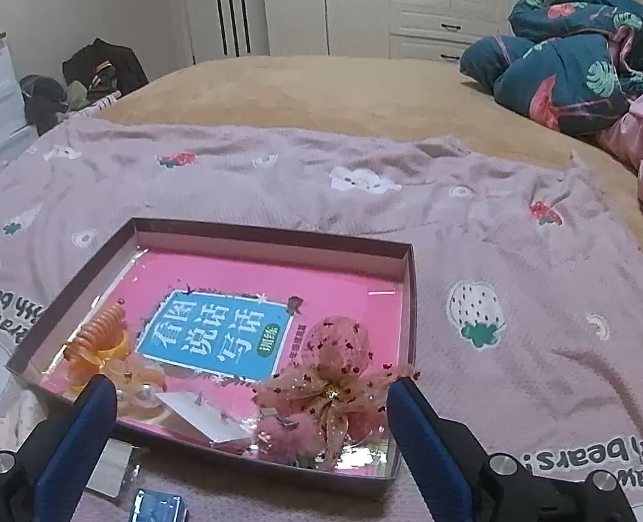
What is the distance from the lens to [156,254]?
1.352 ft

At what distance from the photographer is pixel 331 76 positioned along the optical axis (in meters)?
1.17

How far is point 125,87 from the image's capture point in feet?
6.38

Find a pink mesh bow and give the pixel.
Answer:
[330, 387]

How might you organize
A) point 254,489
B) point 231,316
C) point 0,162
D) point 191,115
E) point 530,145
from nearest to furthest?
point 254,489
point 231,316
point 530,145
point 191,115
point 0,162

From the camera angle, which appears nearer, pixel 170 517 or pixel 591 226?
pixel 170 517

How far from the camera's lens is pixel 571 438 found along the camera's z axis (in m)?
0.24

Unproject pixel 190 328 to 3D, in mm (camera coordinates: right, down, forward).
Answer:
(-112, 58, 326)

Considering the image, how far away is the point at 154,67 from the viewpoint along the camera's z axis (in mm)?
2746

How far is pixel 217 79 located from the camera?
119.7cm

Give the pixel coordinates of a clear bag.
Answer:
(98,342)

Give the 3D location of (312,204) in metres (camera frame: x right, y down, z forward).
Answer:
(-0.011, -0.069, 0.484)

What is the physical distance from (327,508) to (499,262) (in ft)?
0.97

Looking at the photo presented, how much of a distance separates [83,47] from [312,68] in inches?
66.14

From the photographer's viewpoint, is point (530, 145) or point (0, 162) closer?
point (530, 145)

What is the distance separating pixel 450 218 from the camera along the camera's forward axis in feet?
1.53

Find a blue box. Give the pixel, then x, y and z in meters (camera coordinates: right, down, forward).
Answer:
[155, 521], at (-0.088, 0.149, 0.177)

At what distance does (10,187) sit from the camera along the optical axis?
54.1 cm

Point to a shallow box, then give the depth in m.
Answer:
(408, 300), 0.334 m

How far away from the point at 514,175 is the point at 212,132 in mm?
521

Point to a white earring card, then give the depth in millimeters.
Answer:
[201, 413], 246 millimeters

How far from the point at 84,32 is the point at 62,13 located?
239mm
